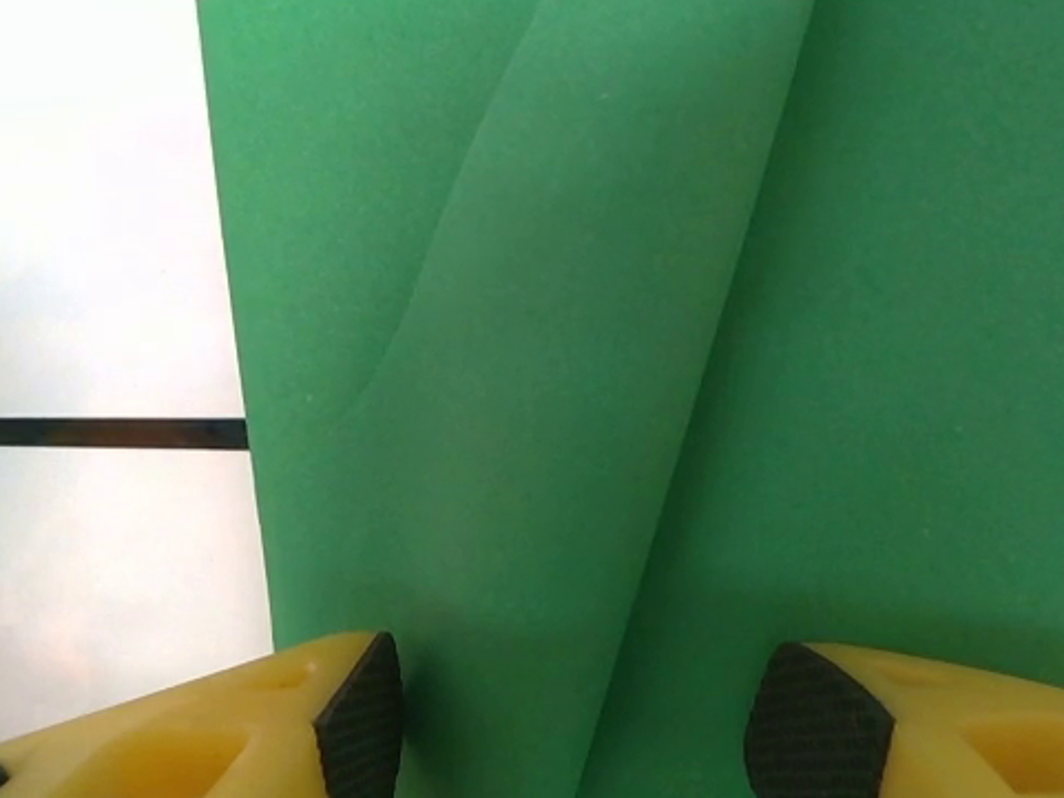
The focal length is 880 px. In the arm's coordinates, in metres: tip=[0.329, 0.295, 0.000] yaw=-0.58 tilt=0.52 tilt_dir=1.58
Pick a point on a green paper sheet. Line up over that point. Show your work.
Green paper sheet: pixel (496, 155)
Spot straight below the gripper: (600, 674)
Offset right in the image: about -0.006 m
Offset up in the image: about 0.053 m
Image right, in the arm's axes = (cos(yaw), sin(yaw)) = (cos(-0.58), sin(-0.58)) = (0.836, -0.548)
Image up, in the arm's axes = (-sin(yaw), cos(yaw)) = (0.548, 0.836)
Move = offset right * image right + offset up * image up = -0.006 * (0.836, -0.548) + 0.053 * (0.548, 0.836) = (0.024, 0.048) m
New position = tip + move = (0.329, 0.295) + (0.024, 0.048) = (0.353, 0.343) m
Length of the move = sqrt(0.024^2 + 0.048^2) = 0.054 m
Lined up already (within 0.02 m)? 0.054 >= 0.02, so no
